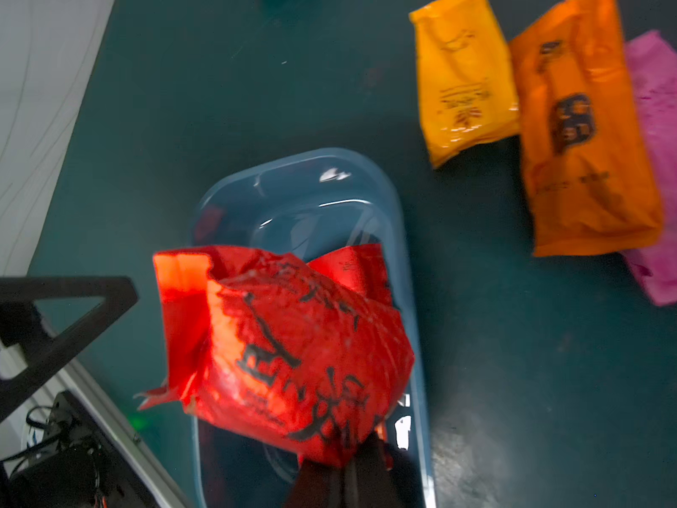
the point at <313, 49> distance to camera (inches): 10.7
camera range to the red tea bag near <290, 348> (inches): 2.7
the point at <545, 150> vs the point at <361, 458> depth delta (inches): 4.0
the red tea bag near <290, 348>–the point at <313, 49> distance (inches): 11.3
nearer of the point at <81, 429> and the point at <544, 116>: point at <544, 116>
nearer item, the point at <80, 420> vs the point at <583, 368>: point at <583, 368>
